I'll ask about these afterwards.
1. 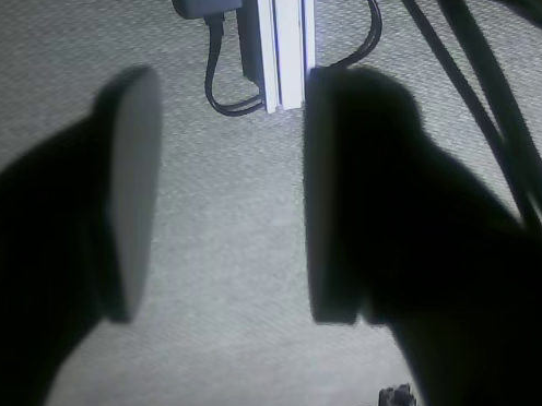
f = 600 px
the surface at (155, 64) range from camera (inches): 27
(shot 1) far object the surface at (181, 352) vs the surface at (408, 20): surface at (181, 352)
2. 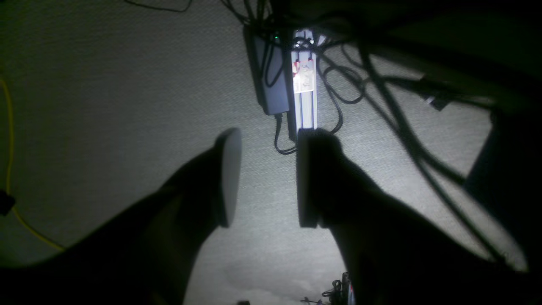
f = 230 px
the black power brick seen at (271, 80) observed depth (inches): 23
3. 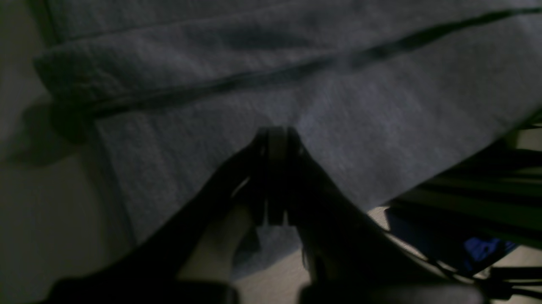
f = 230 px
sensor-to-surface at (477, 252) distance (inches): 6
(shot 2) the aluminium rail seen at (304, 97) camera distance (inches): 24
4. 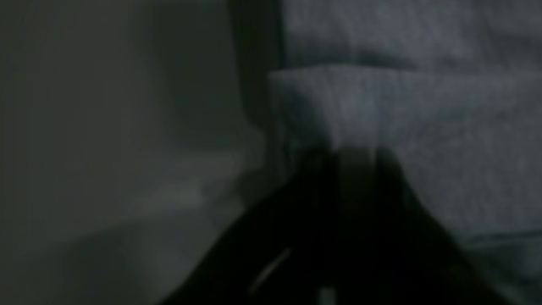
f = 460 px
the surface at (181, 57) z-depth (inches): 6
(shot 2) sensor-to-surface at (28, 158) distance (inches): 27
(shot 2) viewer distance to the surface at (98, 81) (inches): 23
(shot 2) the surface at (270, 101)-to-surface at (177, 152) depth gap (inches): 4
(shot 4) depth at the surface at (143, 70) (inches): 6
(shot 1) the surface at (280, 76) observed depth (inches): 27
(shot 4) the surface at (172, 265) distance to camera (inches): 6
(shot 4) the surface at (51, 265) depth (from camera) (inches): 5
